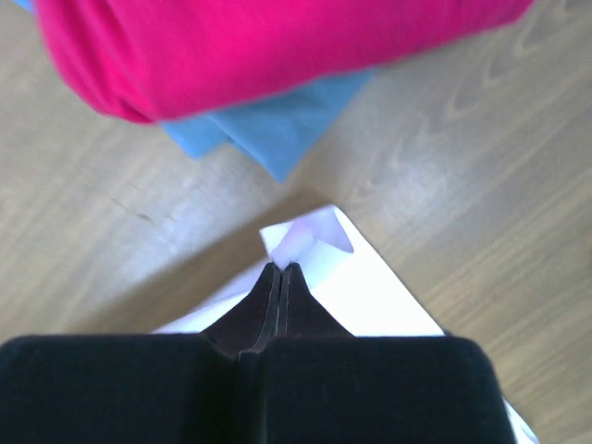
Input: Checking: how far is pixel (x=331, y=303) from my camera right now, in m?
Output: 0.253m
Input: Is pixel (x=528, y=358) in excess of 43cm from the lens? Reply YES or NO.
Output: NO
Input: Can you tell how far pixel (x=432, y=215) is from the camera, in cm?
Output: 24.2cm
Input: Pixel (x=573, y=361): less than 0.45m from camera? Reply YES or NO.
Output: YES
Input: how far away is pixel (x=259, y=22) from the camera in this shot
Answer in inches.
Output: 5.2in
